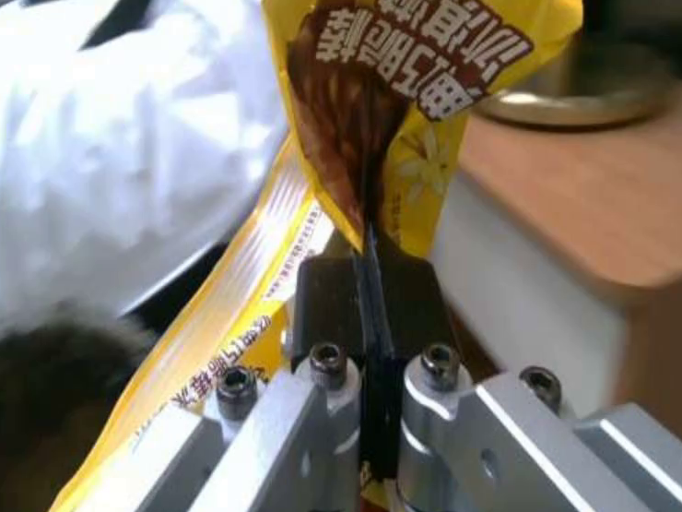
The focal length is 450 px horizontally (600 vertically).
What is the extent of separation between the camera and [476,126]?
48.1 centimetres

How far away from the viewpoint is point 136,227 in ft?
1.703

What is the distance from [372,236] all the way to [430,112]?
34 millimetres

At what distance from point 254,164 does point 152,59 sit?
0.494 feet

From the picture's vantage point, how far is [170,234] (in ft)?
1.727

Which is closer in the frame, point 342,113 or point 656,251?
point 342,113

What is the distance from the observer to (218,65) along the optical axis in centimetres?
50.0

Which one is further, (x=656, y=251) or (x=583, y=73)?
(x=583, y=73)

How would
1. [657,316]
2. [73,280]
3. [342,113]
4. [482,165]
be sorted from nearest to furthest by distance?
[342,113] < [657,316] < [482,165] < [73,280]

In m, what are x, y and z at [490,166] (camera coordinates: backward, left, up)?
(-0.423, -0.137, 0.062)

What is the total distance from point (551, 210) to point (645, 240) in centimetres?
6.4

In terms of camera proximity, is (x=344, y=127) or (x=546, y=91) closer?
(x=344, y=127)

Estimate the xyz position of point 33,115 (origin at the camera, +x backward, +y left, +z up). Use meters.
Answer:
(-0.489, 0.351, 0.120)

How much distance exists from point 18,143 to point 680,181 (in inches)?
25.28

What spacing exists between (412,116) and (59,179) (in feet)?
1.619

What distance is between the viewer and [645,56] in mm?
484

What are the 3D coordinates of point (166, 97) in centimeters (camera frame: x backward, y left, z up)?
(-49.9, 20.0, 13.5)

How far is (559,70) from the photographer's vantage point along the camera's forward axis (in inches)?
19.20

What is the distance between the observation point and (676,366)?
30.3 centimetres

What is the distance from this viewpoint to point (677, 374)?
0.999 feet

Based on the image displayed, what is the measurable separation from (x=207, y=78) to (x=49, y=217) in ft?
0.721

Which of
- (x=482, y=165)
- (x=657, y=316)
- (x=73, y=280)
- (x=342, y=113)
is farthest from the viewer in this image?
(x=73, y=280)

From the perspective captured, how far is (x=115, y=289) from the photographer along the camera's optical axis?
543 mm
